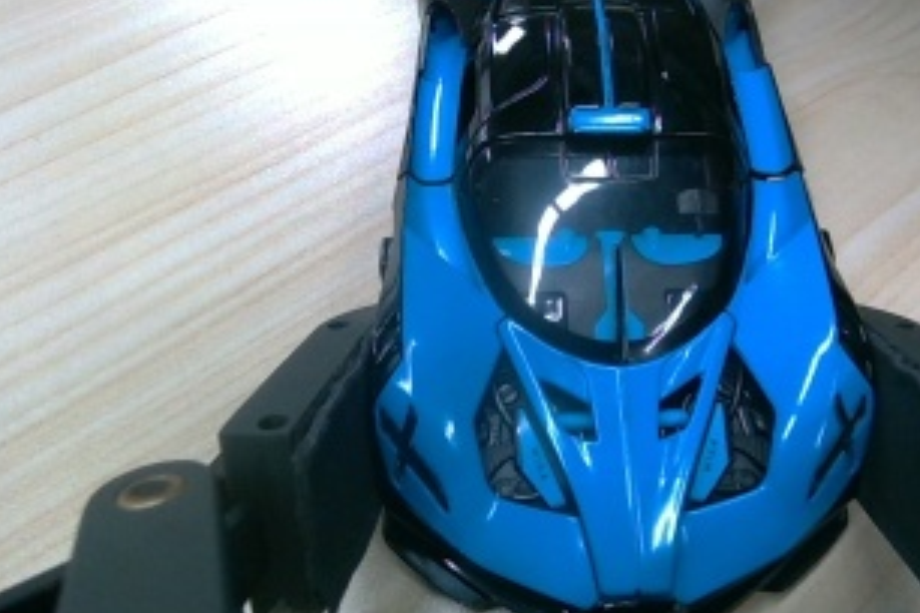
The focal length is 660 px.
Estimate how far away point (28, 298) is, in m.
0.120
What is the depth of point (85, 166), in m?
0.136
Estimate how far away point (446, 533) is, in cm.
7.4
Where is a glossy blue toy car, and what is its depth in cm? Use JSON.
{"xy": [623, 353], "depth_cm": 7.7}
